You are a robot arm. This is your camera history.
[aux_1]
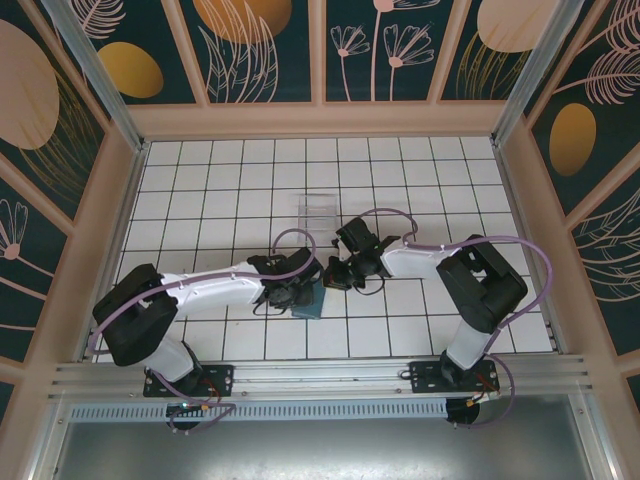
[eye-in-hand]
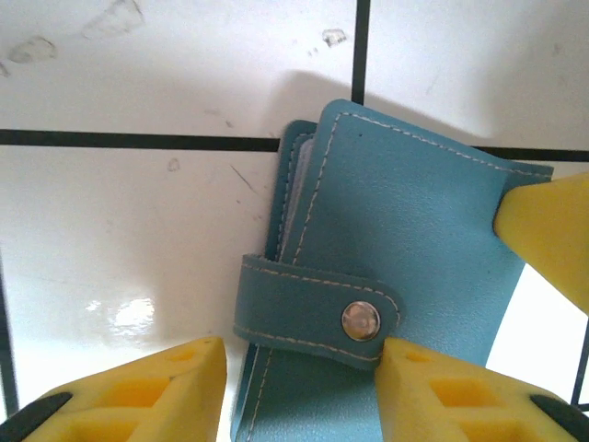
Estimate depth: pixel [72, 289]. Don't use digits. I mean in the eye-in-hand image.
Ten centimetres.

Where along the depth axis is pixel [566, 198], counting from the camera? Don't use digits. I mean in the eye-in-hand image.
Eight centimetres.

